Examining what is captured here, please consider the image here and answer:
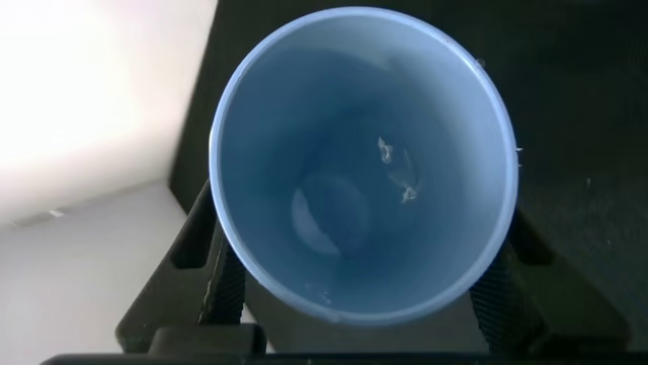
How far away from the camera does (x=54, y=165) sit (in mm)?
442

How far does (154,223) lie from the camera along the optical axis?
586 millimetres

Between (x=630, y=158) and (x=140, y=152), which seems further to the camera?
(x=140, y=152)

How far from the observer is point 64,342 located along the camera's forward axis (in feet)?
1.497

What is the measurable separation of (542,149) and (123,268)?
0.585m

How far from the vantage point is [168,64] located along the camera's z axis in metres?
0.405

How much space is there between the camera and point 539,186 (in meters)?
0.204

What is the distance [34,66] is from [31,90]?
33 millimetres

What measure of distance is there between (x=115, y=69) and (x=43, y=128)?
0.115 metres

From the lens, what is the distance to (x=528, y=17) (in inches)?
7.32

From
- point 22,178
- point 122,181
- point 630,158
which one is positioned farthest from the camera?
point 122,181

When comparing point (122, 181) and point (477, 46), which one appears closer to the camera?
point (477, 46)

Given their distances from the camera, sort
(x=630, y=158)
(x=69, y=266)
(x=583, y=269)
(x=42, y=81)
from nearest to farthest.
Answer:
(x=630, y=158) → (x=583, y=269) → (x=42, y=81) → (x=69, y=266)

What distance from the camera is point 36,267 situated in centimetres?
48.7

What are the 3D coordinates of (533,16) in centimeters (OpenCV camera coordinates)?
(12.2, -9.3, 18.4)

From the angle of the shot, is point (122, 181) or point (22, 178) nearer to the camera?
point (22, 178)

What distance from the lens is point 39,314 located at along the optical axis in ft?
1.513

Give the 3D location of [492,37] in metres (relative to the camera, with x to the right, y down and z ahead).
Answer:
(0.108, -0.089, 0.200)

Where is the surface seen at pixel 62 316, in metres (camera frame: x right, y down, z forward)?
(-0.370, 0.196, 0.469)

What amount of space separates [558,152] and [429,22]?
11.7 centimetres

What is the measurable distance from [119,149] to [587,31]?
54.5cm

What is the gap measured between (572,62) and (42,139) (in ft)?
1.717

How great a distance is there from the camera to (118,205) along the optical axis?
578 millimetres
